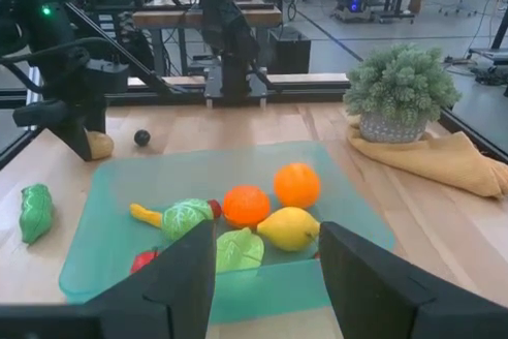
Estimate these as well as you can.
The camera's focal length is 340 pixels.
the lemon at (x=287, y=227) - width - 1.9 inches
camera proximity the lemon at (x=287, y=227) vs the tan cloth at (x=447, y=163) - the lemon
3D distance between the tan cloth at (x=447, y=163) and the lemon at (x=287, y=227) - 10.3 inches
